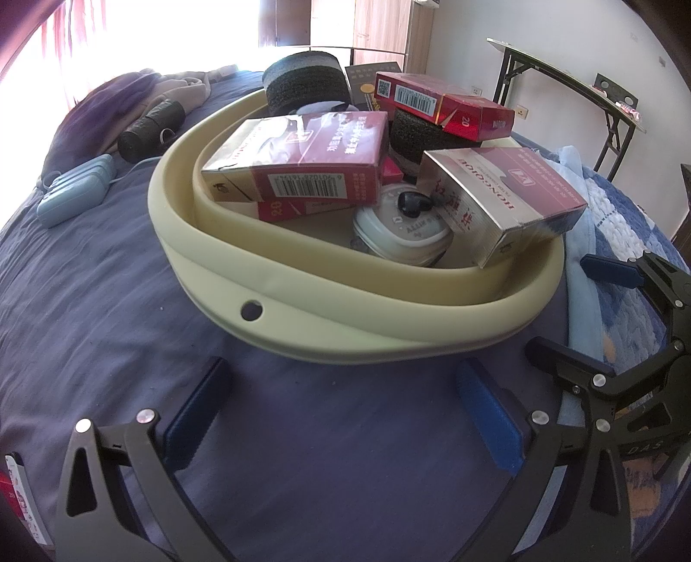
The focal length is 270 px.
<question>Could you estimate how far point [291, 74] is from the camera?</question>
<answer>5.5 in from the camera.</answer>
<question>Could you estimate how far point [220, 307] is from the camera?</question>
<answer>2.7 in from the camera.</answer>
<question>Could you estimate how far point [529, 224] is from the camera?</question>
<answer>3.1 in from the camera.</answer>
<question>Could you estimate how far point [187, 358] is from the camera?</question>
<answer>4.3 in from the camera.</answer>
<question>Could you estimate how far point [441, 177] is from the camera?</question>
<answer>3.7 in from the camera.</answer>
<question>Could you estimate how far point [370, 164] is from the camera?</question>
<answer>3.3 in from the camera.</answer>
